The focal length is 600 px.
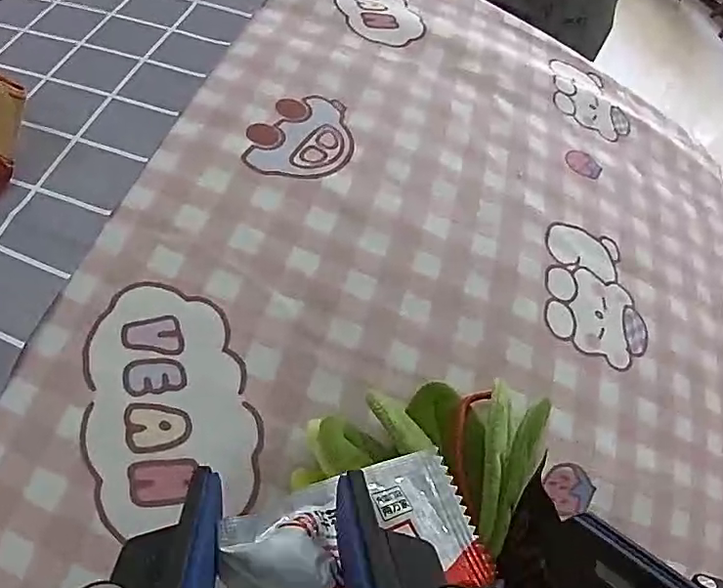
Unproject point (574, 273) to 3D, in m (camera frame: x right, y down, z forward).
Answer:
(0.105, -0.011, 0.283)

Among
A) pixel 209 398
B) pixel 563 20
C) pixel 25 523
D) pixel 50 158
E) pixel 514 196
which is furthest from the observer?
pixel 563 20

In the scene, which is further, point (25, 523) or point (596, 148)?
point (596, 148)

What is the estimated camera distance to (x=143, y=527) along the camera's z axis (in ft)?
0.543

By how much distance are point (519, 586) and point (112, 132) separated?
24.0cm

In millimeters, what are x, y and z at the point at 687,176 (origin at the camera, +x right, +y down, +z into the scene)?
(233, -85, 378)

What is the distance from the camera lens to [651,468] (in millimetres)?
236

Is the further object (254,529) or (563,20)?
(563,20)

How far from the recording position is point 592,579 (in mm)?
140

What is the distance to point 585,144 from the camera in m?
0.351

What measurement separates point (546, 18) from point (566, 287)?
76.7 cm

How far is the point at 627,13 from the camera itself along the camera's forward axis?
2.581 m

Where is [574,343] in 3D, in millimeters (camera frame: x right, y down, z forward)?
(96, 21, 259)

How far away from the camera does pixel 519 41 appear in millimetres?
401

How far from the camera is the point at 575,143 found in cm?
34.8

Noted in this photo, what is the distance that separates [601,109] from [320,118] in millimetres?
211

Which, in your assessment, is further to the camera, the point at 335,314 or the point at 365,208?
the point at 365,208

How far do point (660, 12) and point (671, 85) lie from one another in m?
0.978

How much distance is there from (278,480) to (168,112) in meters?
0.174

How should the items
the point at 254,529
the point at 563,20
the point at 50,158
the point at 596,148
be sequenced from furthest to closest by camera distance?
the point at 563,20, the point at 596,148, the point at 50,158, the point at 254,529

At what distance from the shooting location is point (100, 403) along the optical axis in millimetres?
182

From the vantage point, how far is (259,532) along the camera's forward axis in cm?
11.0

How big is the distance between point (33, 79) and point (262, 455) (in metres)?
0.213
